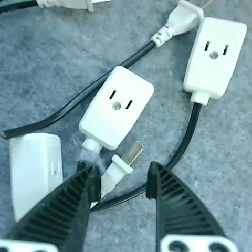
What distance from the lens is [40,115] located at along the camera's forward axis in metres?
0.159

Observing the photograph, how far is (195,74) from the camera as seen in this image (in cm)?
15.9

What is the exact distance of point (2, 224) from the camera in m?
0.143

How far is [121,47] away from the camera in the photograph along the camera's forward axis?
0.176 m

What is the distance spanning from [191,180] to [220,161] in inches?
0.99

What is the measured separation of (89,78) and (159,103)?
0.053 meters

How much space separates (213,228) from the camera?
8.3 cm

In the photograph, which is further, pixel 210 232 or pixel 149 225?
pixel 149 225

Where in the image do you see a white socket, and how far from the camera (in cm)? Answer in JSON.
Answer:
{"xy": [116, 108], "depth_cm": 14.8}

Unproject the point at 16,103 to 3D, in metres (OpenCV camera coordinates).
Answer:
(-0.074, -0.015, 0.158)

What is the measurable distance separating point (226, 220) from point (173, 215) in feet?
0.304

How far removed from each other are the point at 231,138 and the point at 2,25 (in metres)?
0.183

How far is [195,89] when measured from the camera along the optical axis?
16.1 cm

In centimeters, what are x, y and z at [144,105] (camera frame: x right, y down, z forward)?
(1.2, -1.3, 14.9)

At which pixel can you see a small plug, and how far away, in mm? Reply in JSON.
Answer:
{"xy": [121, 161], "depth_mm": 141}

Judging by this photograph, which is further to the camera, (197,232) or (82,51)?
(82,51)

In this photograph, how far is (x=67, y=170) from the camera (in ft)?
0.507

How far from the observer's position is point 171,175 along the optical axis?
113mm

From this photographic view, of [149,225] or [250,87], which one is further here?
[250,87]
